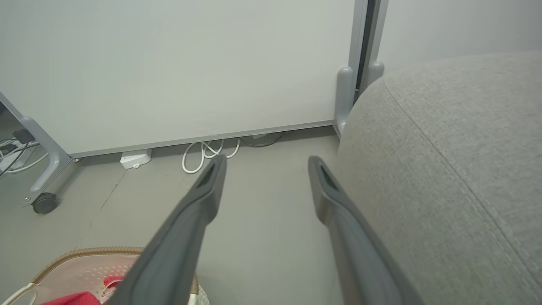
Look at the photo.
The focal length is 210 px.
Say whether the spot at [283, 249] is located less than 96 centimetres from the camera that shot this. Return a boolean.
true

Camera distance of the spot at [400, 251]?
17.7 centimetres

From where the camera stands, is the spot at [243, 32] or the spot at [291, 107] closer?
the spot at [243, 32]

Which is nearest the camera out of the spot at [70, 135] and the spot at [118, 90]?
the spot at [118, 90]

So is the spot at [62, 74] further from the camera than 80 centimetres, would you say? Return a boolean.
false

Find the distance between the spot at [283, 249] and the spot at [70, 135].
74.4 centimetres

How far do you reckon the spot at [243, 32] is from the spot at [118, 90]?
37.1 centimetres

